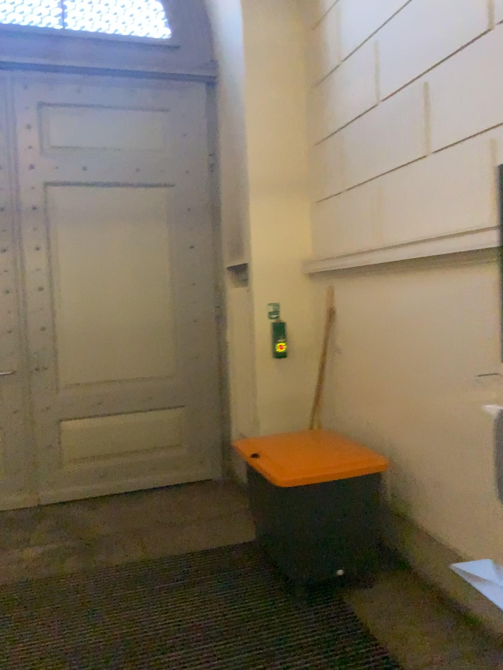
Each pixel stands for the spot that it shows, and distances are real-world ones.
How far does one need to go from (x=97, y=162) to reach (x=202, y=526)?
2.86 metres

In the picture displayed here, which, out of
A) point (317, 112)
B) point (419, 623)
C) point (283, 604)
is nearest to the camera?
point (419, 623)

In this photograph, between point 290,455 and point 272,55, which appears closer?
point 290,455

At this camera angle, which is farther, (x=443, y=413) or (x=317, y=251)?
(x=317, y=251)

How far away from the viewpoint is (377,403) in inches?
129

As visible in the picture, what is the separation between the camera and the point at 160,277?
461 centimetres

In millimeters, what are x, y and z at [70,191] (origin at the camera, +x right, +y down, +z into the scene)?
(-1400, -1066, 4352)

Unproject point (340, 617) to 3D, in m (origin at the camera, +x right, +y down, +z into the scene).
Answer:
(0.43, 1.39, 2.67)

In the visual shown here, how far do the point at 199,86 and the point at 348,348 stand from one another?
8.39 feet

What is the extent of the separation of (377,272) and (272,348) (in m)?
1.12

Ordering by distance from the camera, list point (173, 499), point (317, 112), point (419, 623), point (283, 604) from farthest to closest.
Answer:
point (173, 499) > point (317, 112) > point (283, 604) > point (419, 623)

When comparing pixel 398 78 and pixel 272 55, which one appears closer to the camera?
pixel 398 78

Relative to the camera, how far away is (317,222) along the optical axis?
3951 millimetres

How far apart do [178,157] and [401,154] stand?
2258 mm

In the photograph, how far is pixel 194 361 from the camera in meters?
4.68

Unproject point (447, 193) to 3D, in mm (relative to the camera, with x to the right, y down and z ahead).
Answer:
(899, -610, 2539)

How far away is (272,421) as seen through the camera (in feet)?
13.6

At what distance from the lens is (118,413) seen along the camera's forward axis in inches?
178

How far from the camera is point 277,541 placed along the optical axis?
287 centimetres

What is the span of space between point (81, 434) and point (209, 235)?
191 centimetres

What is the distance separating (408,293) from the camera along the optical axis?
292cm

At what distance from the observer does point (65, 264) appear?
4367 millimetres

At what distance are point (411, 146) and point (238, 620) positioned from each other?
2473 millimetres
